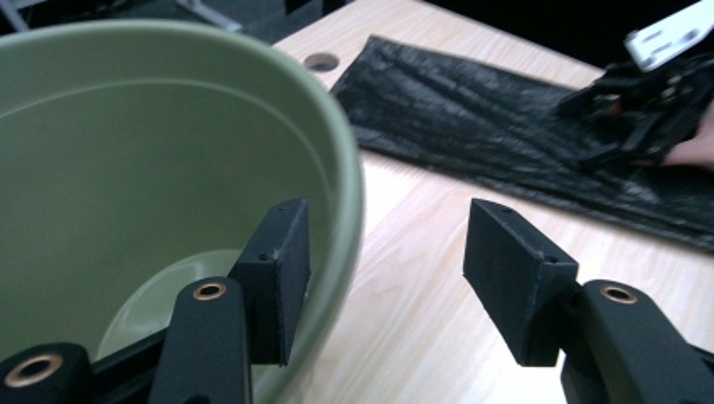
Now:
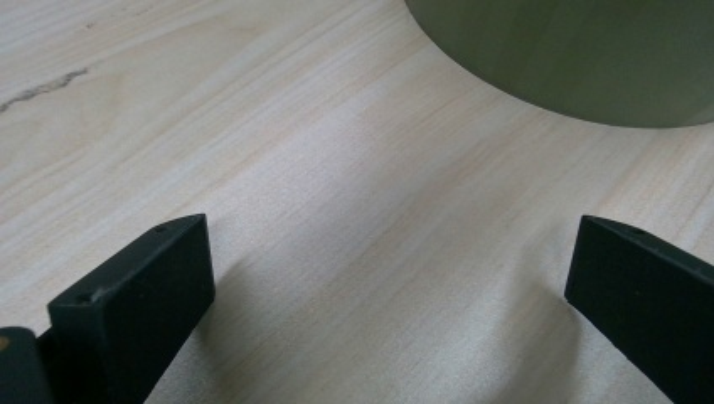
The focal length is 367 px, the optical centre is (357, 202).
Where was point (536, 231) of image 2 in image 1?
out of view
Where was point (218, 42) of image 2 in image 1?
[315, 372]
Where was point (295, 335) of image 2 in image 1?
out of view
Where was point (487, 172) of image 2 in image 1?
out of view
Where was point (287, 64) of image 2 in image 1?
[354, 384]
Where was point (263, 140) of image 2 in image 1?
out of view
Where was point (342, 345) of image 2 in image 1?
out of view
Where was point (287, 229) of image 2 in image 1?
out of view
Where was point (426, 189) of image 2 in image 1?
out of view
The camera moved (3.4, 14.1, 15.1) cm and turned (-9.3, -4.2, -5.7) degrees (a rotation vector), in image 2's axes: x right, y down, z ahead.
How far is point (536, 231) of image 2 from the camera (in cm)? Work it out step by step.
Same point in image 1: out of view, so can't triangulate
Depth by eye ≈ 10.7 cm
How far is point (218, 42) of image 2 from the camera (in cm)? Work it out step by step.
Same point in image 1: (315, 372)
Lens distortion: small
Corrected for the turn = (315, 372) rotated by (9.3, 4.2, 5.7) degrees = (331, 300)
Parallax in y = 300 - 42 = 258 px
Pixels from centre = 300 - 202 = 98 px
Depth = (focal length × move down - pixels from centre × move ahead) / parallax = (367 × 14.1 - 98 × 15.1) / 258 = (5174.7 - 1479.8) / 258 = 3694.9 / 258 = 14.3 cm
